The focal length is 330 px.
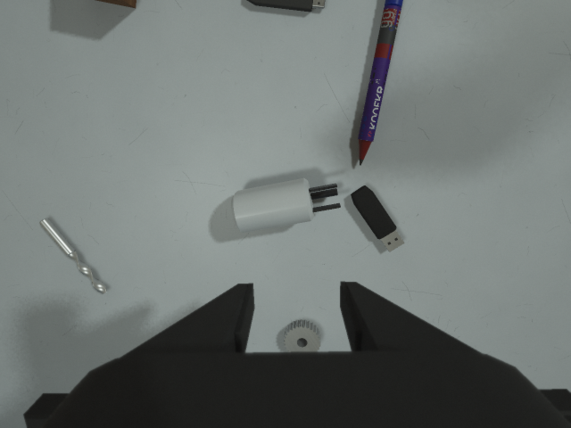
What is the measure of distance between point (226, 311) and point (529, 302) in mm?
241

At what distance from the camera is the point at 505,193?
8.55 inches

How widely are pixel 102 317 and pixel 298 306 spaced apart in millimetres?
157

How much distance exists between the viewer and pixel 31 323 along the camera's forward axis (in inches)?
10.79

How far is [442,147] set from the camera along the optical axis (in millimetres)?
213

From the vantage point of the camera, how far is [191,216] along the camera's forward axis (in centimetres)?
23.8

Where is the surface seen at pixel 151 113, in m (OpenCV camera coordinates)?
(-0.089, -0.066, 0.222)

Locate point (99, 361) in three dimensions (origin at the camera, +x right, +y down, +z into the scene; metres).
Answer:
(-0.155, 0.123, 0.279)

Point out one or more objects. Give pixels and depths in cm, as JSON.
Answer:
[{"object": "pen", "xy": [378, 75], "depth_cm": 19.6}, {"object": "gear", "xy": [304, 333], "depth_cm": 24.6}, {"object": "plug", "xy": [278, 204], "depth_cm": 19.7}, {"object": "USB stick", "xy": [376, 218], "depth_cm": 22.0}]

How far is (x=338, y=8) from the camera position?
0.197 meters

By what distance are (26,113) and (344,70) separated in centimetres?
21.5

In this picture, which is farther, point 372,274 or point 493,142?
point 372,274

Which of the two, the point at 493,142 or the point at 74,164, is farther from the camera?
the point at 74,164

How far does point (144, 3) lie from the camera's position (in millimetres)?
204

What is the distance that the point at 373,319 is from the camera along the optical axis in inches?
3.22

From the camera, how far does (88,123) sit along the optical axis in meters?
0.227

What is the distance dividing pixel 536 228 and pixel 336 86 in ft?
0.531
